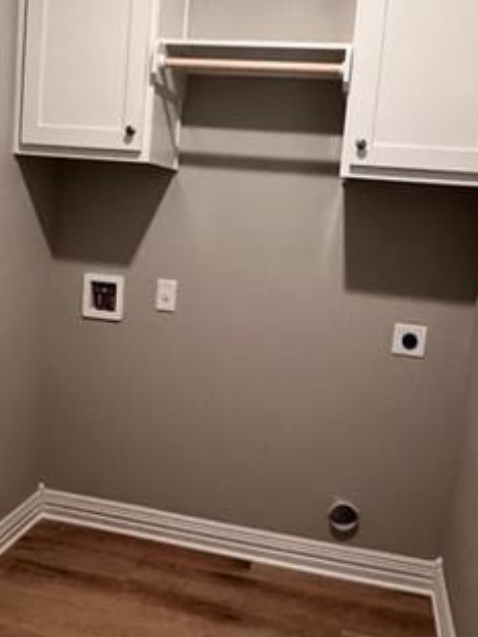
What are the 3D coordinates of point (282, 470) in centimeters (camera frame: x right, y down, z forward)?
(17, 59, 251)

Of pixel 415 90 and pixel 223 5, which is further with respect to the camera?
pixel 223 5

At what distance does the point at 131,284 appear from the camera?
8.26 feet

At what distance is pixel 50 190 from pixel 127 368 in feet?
2.61

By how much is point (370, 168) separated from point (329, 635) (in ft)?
5.15

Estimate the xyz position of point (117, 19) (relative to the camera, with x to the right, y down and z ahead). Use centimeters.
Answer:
(-42, -104, 205)

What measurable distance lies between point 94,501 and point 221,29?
2007mm

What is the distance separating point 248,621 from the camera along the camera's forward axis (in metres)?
2.19

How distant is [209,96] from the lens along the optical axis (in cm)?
232

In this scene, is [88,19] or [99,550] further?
[99,550]

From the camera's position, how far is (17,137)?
2.18 m

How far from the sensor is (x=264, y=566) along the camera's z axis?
2530 millimetres

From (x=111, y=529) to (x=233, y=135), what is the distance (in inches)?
67.8

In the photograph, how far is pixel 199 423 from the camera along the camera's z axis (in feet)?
8.39

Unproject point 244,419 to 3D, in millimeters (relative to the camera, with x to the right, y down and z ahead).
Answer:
(17, 394, 2513)

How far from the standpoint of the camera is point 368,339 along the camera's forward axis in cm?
236

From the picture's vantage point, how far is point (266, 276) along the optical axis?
2406mm

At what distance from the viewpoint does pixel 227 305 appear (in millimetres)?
2456

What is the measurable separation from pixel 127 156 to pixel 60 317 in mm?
827

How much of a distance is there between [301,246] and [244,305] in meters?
0.33

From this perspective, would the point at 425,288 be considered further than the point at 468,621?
Yes
